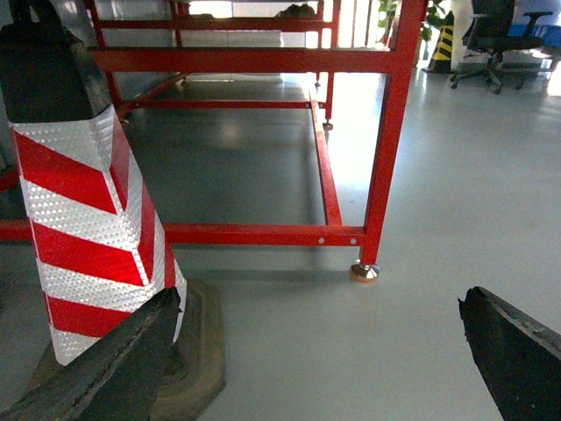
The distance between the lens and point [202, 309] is 826 millimetres.
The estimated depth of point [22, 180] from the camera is 483 millimetres.
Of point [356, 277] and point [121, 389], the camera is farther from point [356, 277].
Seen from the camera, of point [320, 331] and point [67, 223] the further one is point [320, 331].
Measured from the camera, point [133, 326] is 79 millimetres away.
